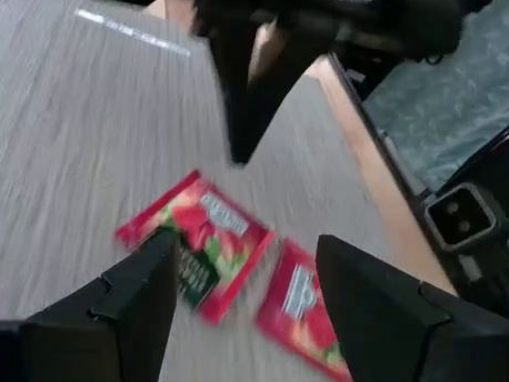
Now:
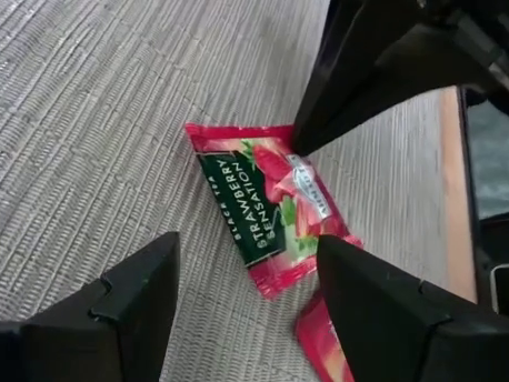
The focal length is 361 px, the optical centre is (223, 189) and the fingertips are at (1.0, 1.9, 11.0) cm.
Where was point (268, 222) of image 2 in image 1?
[200, 267]
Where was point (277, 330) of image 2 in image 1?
[243, 330]
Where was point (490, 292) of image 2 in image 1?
[432, 229]
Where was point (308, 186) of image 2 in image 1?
[223, 215]
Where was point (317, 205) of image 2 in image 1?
[234, 228]
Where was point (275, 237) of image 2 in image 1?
[209, 274]
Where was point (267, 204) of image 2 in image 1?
[196, 254]
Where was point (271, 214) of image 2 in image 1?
[202, 259]
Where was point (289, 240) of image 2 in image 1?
[221, 268]
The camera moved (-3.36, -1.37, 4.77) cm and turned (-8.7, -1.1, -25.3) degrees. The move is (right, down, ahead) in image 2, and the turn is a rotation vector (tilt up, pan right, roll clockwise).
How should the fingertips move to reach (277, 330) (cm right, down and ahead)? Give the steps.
In image 1: (243, 330)
Lens distortion: small
With the camera's turn undone = (243, 330) rotated by (8.7, 1.1, 25.3) degrees = (201, 268)
Shift in x = 201 - 277 = -76 px
Pixels from centre = 201 - 223 = -22 px
Depth = (focal length · move right - pixels from centre · move ahead) / shift = (361 · (-3.36) - (-22) · 4.77) / (-76) = (-1212.96 - (-104.94)) / (-76) = -1108.02 / (-76) = 14.6 cm
Right of the camera = (x - centre x) · depth / focal length = (277 - 223) · 14.6 / 361 = 2.2 cm
Down from the camera = (y - centre y) · depth / focal length = (330 - 189) · 14.6 / 361 = 5.7 cm
From the fingertips = (right, down, depth) - fingertips = (2.2, 5.7, 14.6) - (1.0, 1.9, 11.0) = (1.2, 3.8, 3.6) cm
If I closed now, would that point be between the fingertips? no
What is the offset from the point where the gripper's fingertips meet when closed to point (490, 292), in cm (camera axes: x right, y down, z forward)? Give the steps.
In image 1: (432, 229)
Lens distortion: small
With the camera's turn undone = (432, 229) rotated by (8.7, 1.1, 25.3) degrees = (411, 262)
Shift in x = 411 - 490 = -79 px
Pixels from centre = 411 - 223 = 188 px
Depth = (focal length · move right - pixels from centre · move ahead) / shift = (361 · (-3.36) - 188 · 4.77) / (-79) = (-1212.96 - 896.76) / (-79) = -2109.72 / (-79) = 26.7 cm
Right of the camera ≈ 20.0 cm
Down from the camera ≈ 7.7 cm
From the fingertips = (right, down, depth) - fingertips = (20.0, 7.7, 26.7) - (1.0, 1.9, 11.0) = (19.0, 5.8, 15.7) cm
If I closed now, would that point be between the fingertips? no
